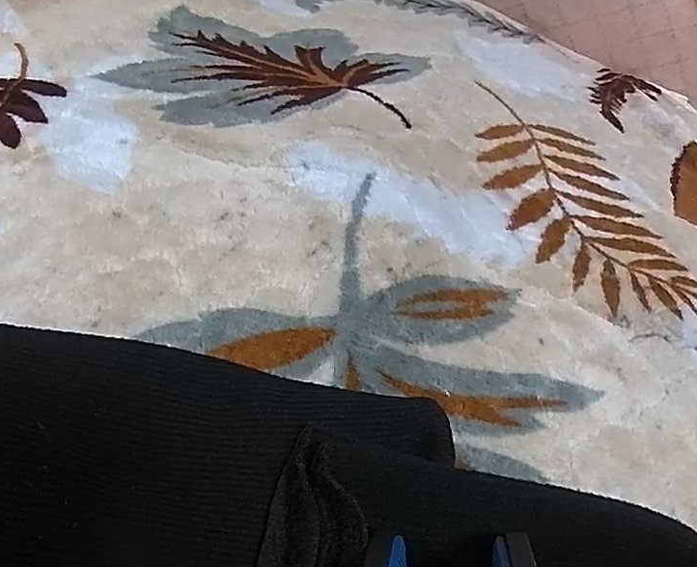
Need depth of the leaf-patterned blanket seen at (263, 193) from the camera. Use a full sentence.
Measured from the camera, the leaf-patterned blanket seen at (263, 193) is 21.7 cm away.
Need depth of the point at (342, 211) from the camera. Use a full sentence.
Measured from the camera, the point at (342, 211) is 22.2 cm away.
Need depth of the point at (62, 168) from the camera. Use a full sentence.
Measured from the camera, the point at (62, 168) is 20.0 cm away.
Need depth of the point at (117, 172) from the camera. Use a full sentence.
Measured from the camera, the point at (117, 172) is 20.6 cm away.
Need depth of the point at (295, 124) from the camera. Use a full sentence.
Measured from the camera, the point at (295, 124) is 25.7 cm away.
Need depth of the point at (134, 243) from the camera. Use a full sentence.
Measured from the camera, the point at (134, 243) is 18.5 cm away.
